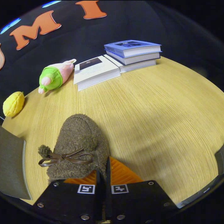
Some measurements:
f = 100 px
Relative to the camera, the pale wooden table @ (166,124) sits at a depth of 18.3 cm.
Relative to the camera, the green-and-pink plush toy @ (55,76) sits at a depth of 34.5 cm.
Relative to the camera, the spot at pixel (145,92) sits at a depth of 25.9 cm.
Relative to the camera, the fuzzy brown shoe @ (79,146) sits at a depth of 12.8 cm.
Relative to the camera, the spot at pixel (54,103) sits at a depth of 33.6 cm.
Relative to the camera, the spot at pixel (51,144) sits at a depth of 21.0 cm.
